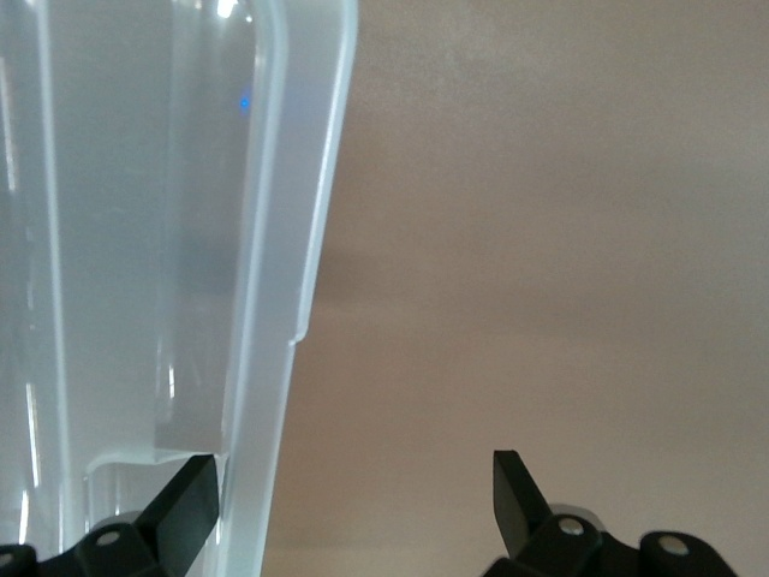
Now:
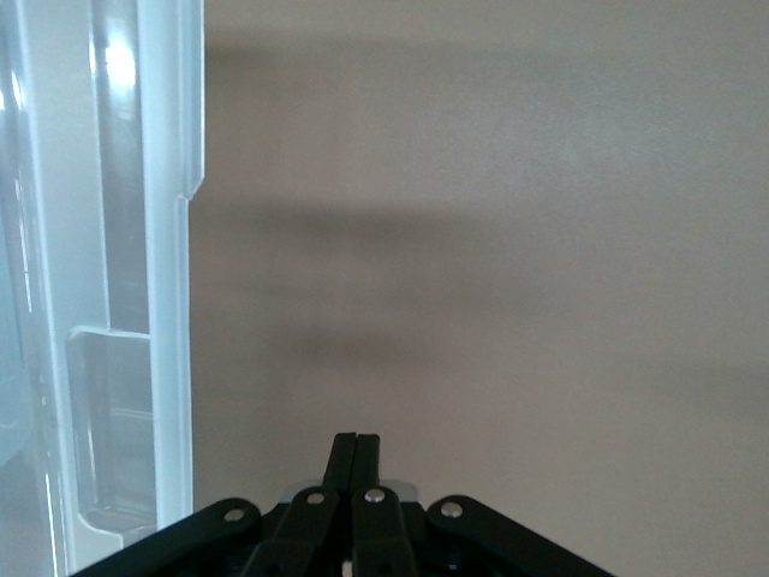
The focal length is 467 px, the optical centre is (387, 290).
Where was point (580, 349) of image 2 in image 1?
[562, 345]
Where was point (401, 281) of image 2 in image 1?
[419, 289]
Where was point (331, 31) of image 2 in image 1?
[379, 17]
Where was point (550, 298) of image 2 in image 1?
[547, 305]
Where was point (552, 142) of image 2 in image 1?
[574, 169]
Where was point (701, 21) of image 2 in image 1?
[708, 77]
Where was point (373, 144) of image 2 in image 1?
[409, 152]
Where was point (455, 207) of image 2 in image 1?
[481, 221]
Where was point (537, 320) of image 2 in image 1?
[533, 323]
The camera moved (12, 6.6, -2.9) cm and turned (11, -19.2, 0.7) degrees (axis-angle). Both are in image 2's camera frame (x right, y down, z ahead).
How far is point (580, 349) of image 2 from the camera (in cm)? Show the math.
Match in image 1: (562, 345)
Lens distortion: small
With the camera's turn undone = (562, 345) rotated by (-11, 19.2, -0.7) degrees = (793, 460)
Disparity in x = 793 - 580 = 213 px
Pixels from centre = 793 - 387 = 406 px
Depth = (focal length * move right - pixels from centre * move ahead) / disparity = (467 * 12 - 406 * (-2.9)) / 213 = (5604 - (-1177.4)) / 213 = 6781.4 / 213 = 31.8 cm
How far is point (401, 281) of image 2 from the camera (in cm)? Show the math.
Match in image 1: (419, 289)
Lens distortion: small
With the camera's turn undone = (419, 289) rotated by (-11, 19.2, -0.7) degrees = (590, 383)
Disparity in x = 590 - 401 = 189 px
Pixels from centre = 590 - 387 = 203 px
Depth = (focal length * move right - pixels from centre * move ahead) / disparity = (467 * 12 - 203 * (-2.9)) / 189 = (5604 - (-588.7)) / 189 = 6192.7 / 189 = 32.8 cm
